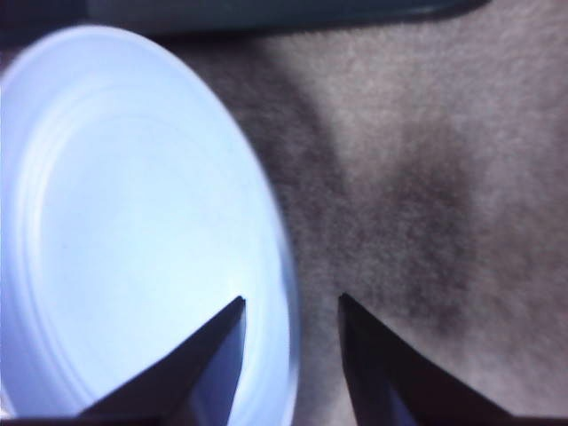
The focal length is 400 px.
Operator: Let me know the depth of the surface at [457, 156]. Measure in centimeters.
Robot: Its depth is about 11.0cm.
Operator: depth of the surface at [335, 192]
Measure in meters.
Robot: About 0.128m.
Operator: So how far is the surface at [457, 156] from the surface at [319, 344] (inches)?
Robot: roughly 2.9in
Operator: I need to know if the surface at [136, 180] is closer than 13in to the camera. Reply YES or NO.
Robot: YES.
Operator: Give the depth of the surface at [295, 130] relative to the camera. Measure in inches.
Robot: About 5.2in.
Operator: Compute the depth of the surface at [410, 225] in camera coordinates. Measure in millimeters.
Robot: 118mm, roughly.
